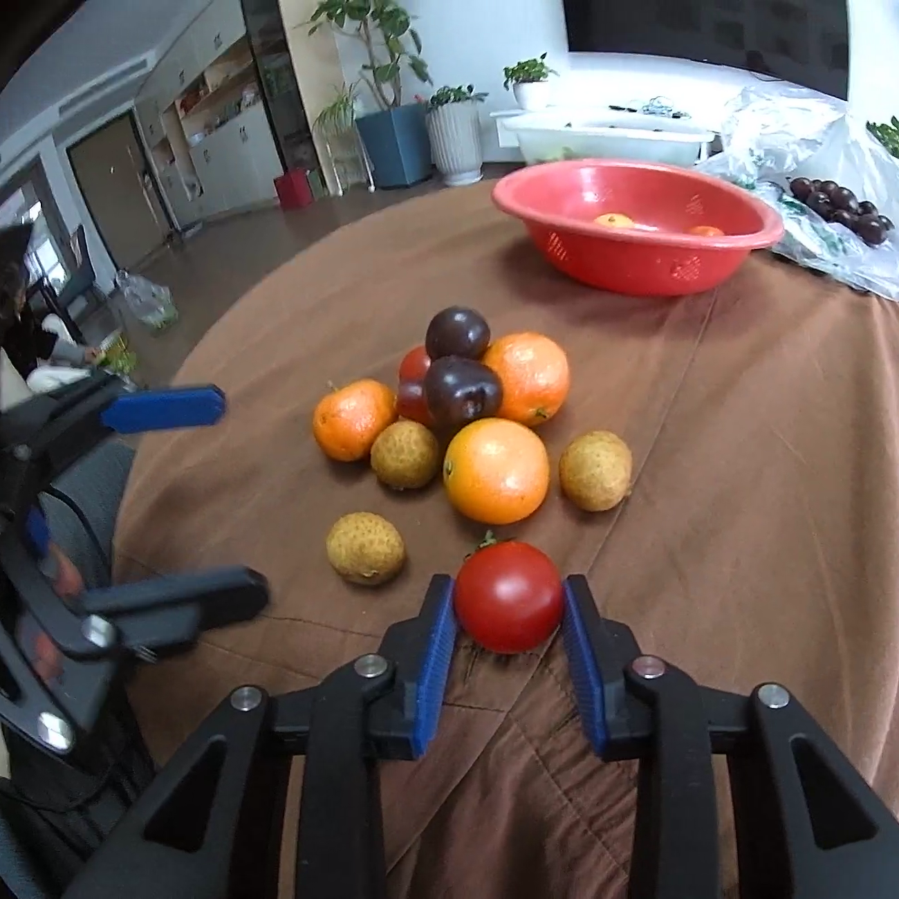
Input: Tell me the distance from the viewpoint to the red bowl near (x=653, y=257).
[A] 19.0 centimeters
[B] 36.8 centimeters
[C] 71.5 centimeters
Output: A
Input: Using depth, how far is the brown cloth near (x=826, y=525) from the red bowl near (x=653, y=257)?
[A] 10.9 centimeters
[B] 21.8 centimeters
[C] 15.4 centimeters
Output: C
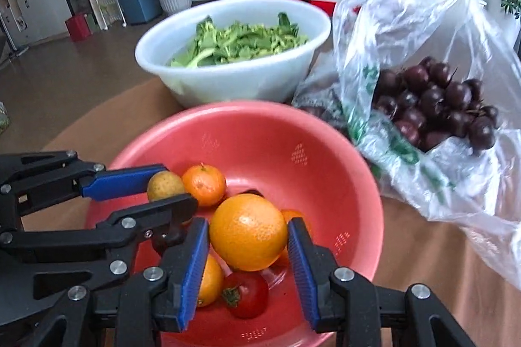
Input: Tell me the distance from the viewpoint to the tangerine near (x=211, y=281).
[A] 15.0 centimeters
[B] 31.2 centimeters
Output: A
Input: Using depth, how far is the orange fruit near (x=247, y=231) from the dark plum near (x=459, y=95)?
[A] 11.5 centimeters
[B] 22.9 centimeters
Output: B
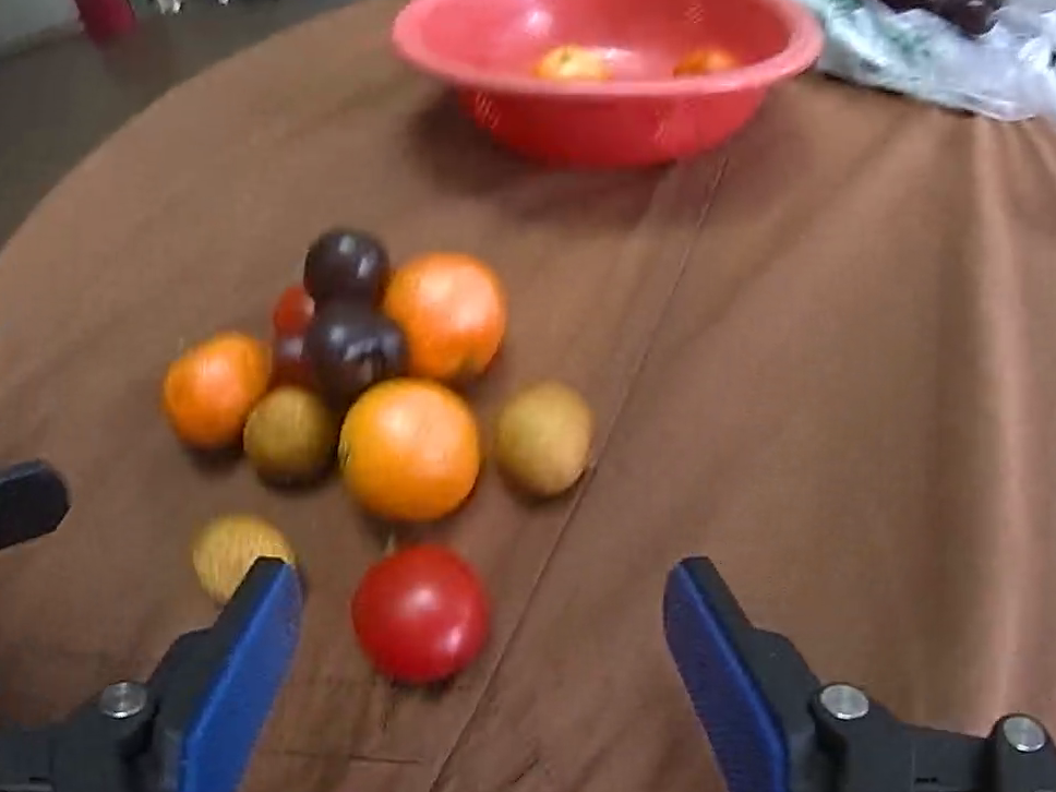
Input: Tell me the distance from the viewpoint to the red tomato near (x=418, y=606).
[A] 111.6 centimeters
[B] 14.0 centimeters
[C] 55.9 centimeters
[D] 27.9 centimeters
Output: B
Input: Using depth, how far is the red bowl near (x=478, y=30) from the red tomato near (x=418, y=606)?
[A] 63.3 centimeters
[B] 136.0 centimeters
[C] 29.5 centimeters
[D] 292.2 centimeters
Output: C
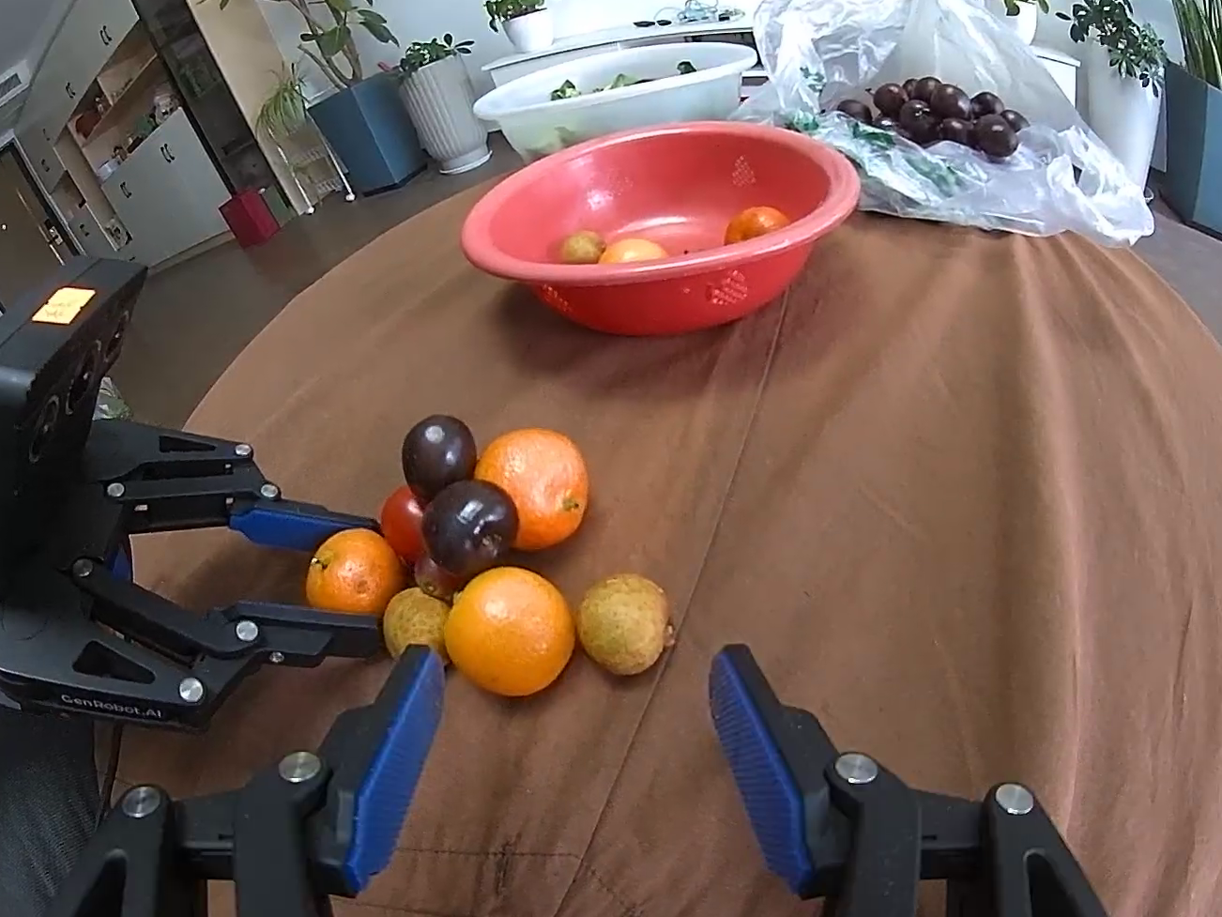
Input: Tell me the distance from the viewpoint to the red tomato near (x=401, y=516).
[A] 19.1 centimeters
[B] 11.5 centimeters
Output: A
Input: Using depth, how far is the yellow-green round fruit near (x=625, y=631) from the red tomato near (x=401, y=516)?
[A] 4.1 centimeters
[B] 8.9 centimeters
Output: B
